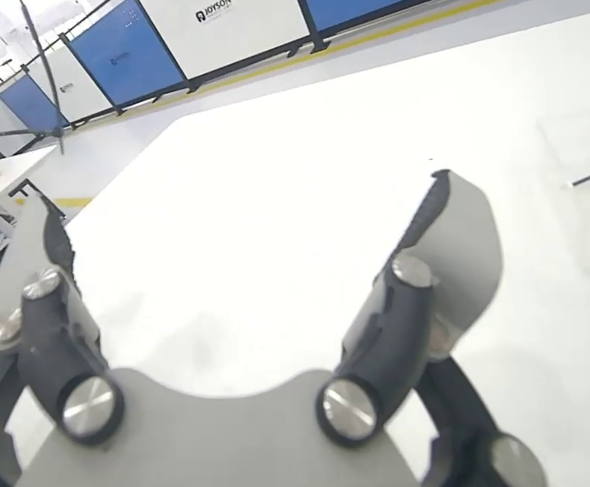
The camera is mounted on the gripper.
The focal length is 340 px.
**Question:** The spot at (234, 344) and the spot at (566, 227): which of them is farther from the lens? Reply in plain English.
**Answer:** the spot at (234, 344)

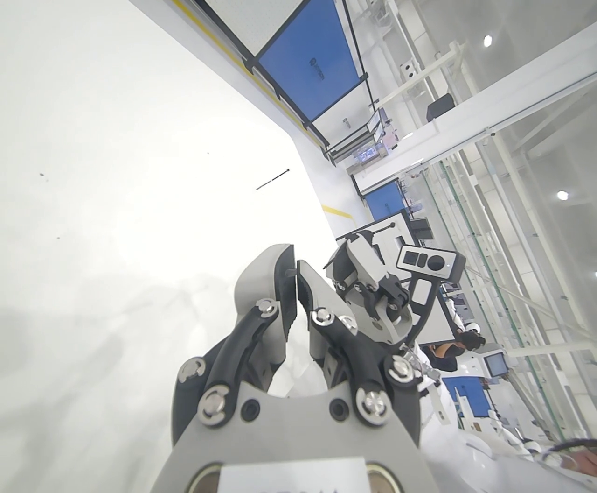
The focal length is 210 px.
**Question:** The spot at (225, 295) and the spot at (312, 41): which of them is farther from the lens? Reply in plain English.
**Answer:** the spot at (312, 41)

